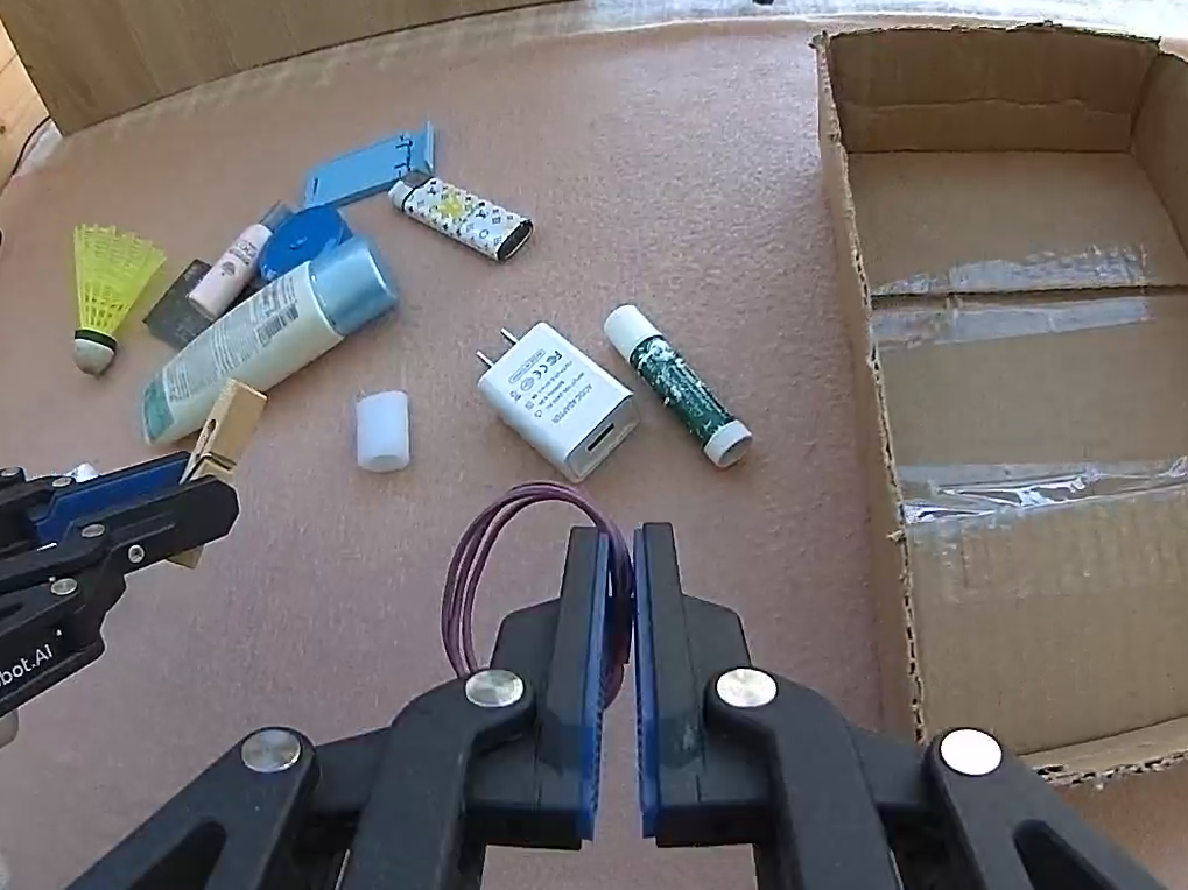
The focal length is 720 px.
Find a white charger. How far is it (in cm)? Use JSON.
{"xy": [547, 390], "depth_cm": 24.5}
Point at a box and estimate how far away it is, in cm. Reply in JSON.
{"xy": [1130, 496], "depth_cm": 19.7}
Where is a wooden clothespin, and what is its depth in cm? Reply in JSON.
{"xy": [237, 412], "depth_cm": 20.6}
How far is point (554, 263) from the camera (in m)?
0.304
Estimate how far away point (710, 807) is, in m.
0.065
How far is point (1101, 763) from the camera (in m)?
0.133
